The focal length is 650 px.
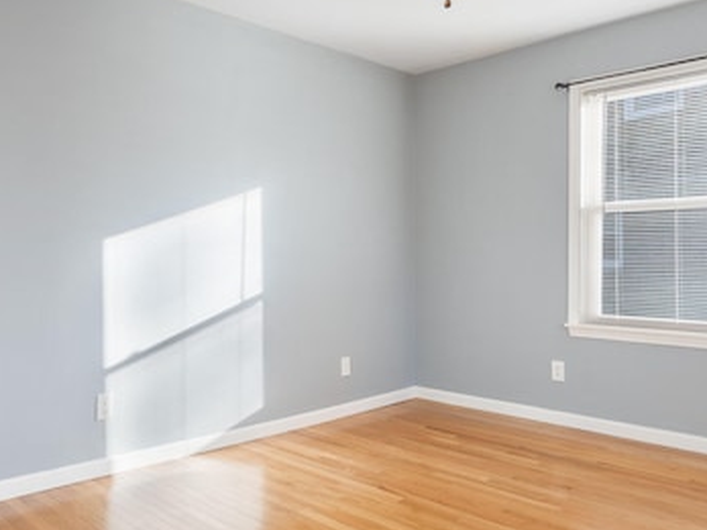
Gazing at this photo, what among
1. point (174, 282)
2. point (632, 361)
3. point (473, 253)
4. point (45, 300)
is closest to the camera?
point (45, 300)

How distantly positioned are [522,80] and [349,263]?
1735 millimetres

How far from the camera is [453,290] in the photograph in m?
4.98

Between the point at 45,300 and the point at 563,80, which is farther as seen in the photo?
the point at 563,80

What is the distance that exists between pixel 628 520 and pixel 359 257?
7.99 ft

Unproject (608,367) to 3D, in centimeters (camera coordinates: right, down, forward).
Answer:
(156, 64, 423)

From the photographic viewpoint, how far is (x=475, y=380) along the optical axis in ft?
15.9

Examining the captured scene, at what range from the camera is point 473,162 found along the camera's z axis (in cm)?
484

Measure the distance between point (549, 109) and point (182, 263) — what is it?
8.65ft

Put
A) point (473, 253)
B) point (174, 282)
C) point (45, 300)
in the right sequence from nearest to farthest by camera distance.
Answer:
1. point (45, 300)
2. point (174, 282)
3. point (473, 253)

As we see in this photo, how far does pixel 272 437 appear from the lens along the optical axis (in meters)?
4.02

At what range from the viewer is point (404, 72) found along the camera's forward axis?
16.7 ft

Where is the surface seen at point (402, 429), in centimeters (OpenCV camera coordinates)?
(30, 106, 426)

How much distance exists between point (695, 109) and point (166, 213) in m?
3.08

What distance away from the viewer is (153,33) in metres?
3.37

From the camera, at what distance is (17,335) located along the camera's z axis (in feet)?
9.29

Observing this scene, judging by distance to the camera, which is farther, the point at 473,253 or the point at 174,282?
the point at 473,253

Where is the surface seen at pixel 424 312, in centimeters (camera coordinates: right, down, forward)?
(54, 37, 516)

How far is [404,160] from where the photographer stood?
511cm

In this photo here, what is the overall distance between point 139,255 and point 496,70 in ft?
9.42

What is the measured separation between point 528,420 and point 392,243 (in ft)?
5.17

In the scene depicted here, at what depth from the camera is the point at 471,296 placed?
4875 millimetres
